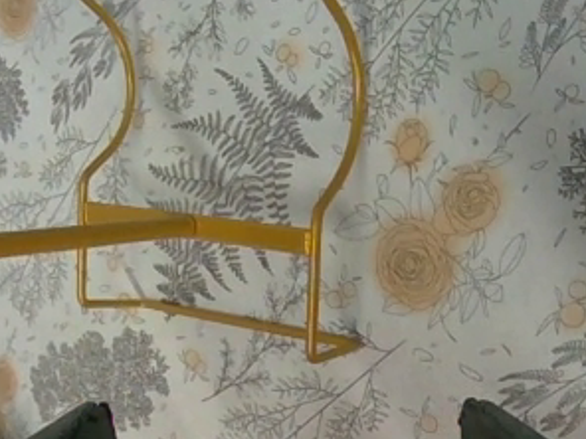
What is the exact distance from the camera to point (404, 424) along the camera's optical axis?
0.413m

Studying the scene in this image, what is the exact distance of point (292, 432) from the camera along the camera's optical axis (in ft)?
1.487

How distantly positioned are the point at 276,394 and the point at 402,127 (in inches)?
6.25

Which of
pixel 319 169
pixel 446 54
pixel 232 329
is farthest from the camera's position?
pixel 232 329

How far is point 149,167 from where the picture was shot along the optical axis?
49.7cm

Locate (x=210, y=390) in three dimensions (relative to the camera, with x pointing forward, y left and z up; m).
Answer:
(0.483, 0.047, -0.098)

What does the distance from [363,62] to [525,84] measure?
0.263 feet

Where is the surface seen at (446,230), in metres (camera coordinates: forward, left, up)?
(0.394, -0.070, -0.006)

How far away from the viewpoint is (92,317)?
1.757 feet

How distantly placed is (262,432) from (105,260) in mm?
147

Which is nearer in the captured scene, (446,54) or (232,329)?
(446,54)

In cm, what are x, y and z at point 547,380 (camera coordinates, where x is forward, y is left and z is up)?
(37.1, -11.2, -7.1)

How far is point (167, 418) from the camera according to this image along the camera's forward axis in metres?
0.504

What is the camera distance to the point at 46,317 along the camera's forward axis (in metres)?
0.561

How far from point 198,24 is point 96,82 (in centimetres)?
8.5

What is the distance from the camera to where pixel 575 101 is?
1.176 ft

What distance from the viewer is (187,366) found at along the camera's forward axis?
49.3cm

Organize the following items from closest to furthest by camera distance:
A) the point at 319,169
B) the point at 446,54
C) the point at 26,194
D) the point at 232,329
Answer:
1. the point at 446,54
2. the point at 319,169
3. the point at 232,329
4. the point at 26,194

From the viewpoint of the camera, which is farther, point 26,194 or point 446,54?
point 26,194

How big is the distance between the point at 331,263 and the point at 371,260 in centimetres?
2.3

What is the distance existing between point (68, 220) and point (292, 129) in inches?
7.06

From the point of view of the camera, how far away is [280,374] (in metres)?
0.454
